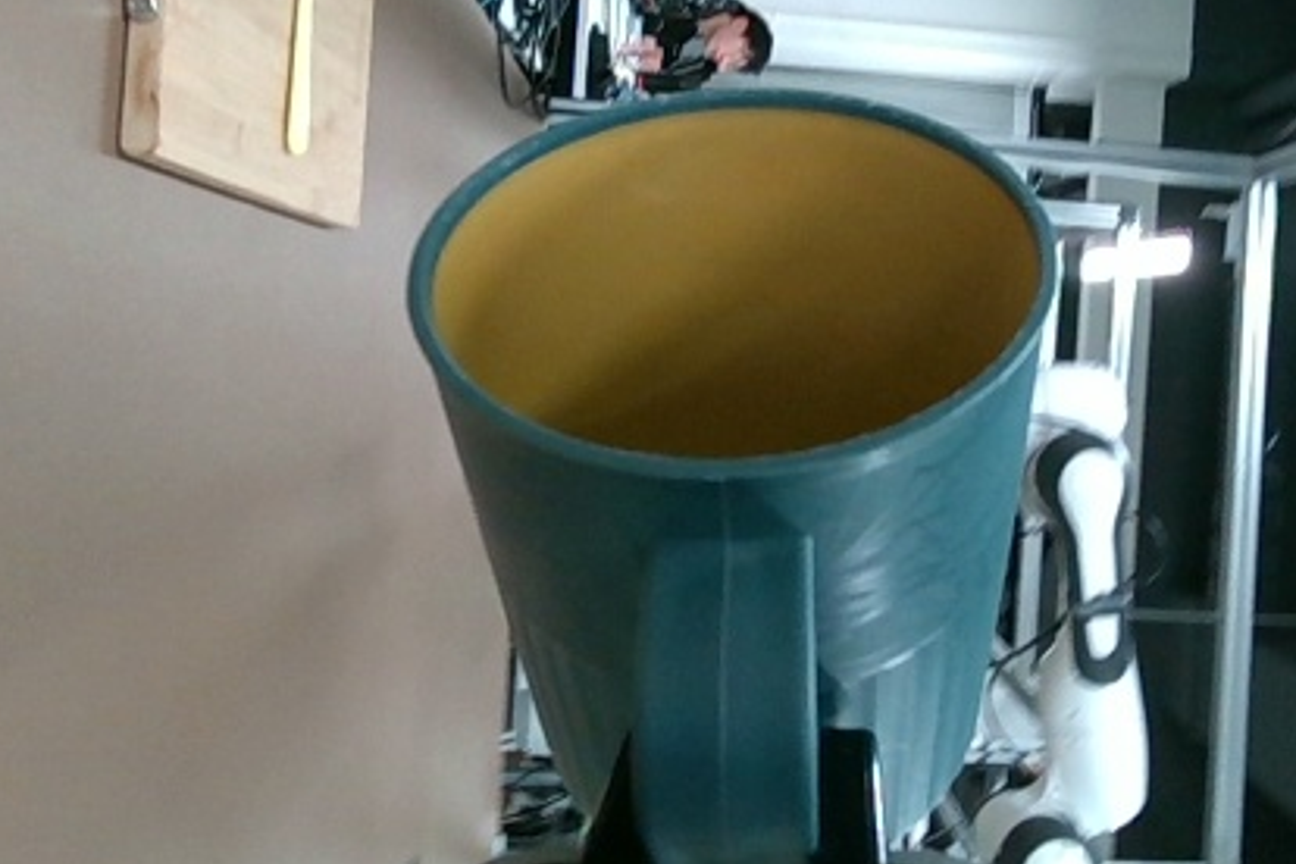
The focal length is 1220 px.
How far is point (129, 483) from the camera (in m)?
0.586
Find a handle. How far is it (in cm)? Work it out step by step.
Position in the image: (727, 637)
Endpoints: (633, 784), (812, 784)
Size in the image = 812 − 633 = 179 px
Actual size ≈ 1.7 cm
Depth = focal length × actual size ÷ size in the image = 1220 × 1.7 ÷ 179 = 11.6 cm
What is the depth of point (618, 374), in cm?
18.7
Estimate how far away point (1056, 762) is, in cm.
120.0
